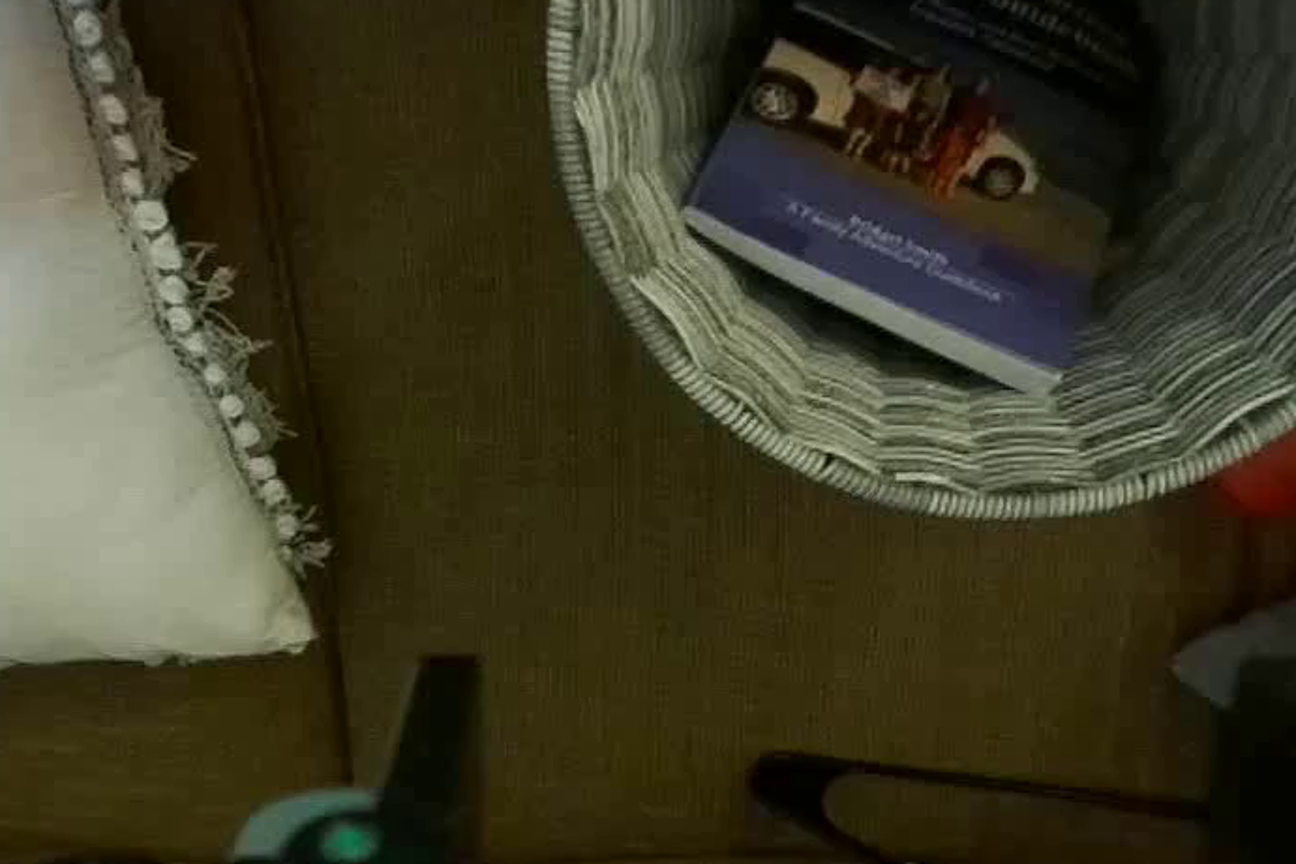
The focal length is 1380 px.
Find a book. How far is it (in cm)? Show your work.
Location: (918, 171)
Edge pixels: (768, 49), (1118, 208)
Apparent size = √((1118 - 768)² + (208 - 49)²) = 384 px
Actual size ≈ 17.1 cm
Distance from the camera = focal length · actual size / apparent size = 1380 · 17.1 / 384 = 61.5 cm
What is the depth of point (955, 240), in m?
0.603
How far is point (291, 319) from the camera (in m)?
0.779
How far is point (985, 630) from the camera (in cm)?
75.6
